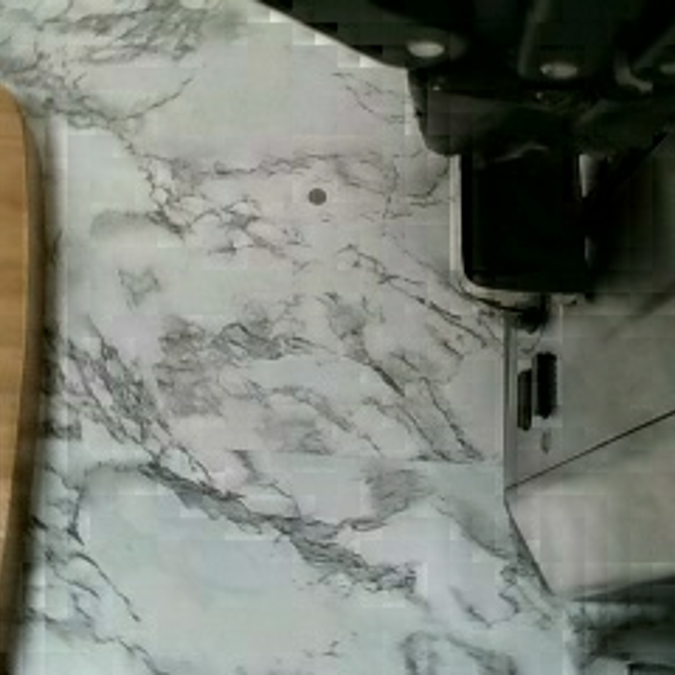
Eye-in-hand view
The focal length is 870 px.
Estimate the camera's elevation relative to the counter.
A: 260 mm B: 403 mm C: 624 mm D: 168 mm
A
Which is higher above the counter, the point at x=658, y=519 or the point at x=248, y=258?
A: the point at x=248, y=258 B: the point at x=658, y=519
B
